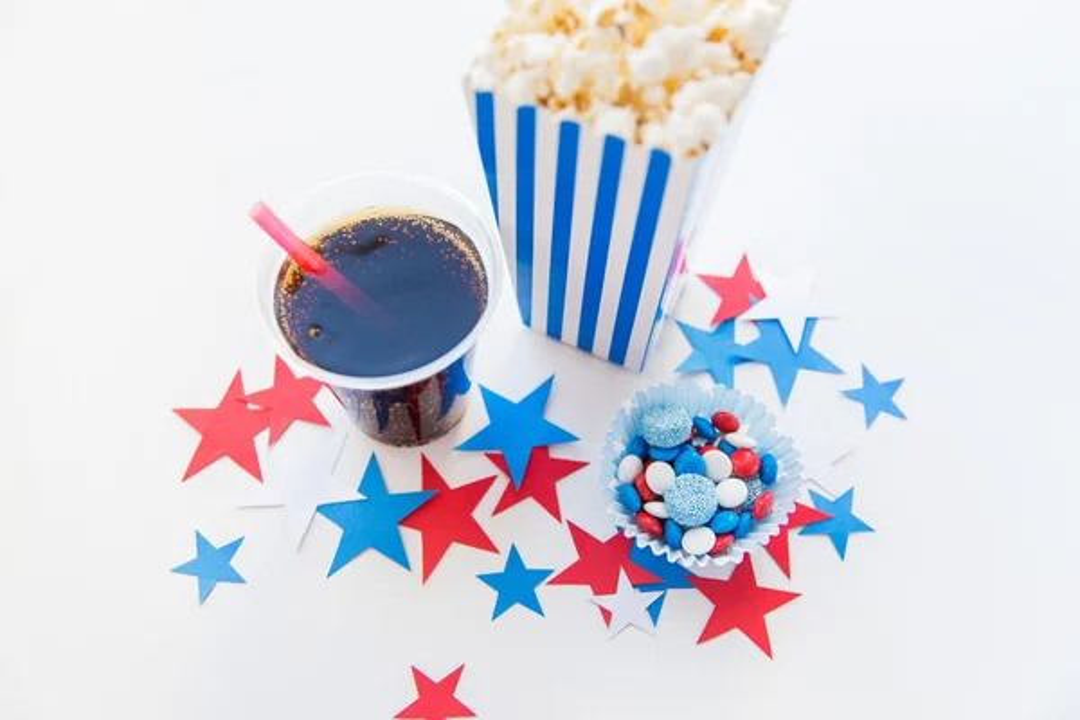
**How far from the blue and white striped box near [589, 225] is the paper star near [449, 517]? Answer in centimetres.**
13

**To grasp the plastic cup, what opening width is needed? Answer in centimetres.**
9

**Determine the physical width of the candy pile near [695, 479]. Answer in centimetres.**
6

